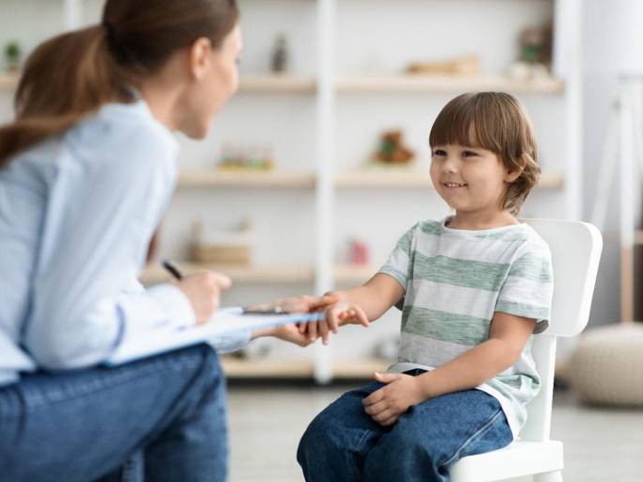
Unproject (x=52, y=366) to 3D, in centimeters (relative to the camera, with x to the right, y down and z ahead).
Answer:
(-32, 15, 229)

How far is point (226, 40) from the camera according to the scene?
269cm

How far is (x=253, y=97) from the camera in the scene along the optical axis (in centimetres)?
805

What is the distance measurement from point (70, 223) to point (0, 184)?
0.41 ft

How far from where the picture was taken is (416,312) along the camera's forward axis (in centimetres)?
310

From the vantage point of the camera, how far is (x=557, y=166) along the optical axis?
7.95m

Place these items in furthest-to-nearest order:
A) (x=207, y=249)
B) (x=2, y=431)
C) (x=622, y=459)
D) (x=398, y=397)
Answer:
1. (x=207, y=249)
2. (x=622, y=459)
3. (x=398, y=397)
4. (x=2, y=431)

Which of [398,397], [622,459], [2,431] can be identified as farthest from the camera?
[622,459]

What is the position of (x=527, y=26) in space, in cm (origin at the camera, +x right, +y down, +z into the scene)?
(86, -90, 807)

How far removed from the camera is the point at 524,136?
9.98ft

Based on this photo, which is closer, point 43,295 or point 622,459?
point 43,295

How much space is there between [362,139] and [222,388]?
568 centimetres

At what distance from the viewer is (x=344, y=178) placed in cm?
773

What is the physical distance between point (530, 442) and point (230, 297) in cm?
530

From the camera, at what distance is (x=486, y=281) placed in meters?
3.00

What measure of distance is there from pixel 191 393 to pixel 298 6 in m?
5.74

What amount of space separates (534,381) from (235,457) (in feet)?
8.29

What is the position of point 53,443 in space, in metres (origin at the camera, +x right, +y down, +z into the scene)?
(-0.32, 0.24, 2.27)

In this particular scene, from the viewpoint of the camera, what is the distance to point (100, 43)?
2.52 m

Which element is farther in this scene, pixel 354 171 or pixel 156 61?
pixel 354 171

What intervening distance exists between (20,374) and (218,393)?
0.28 metres

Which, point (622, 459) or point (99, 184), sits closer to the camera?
point (99, 184)

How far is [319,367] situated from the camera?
25.2ft
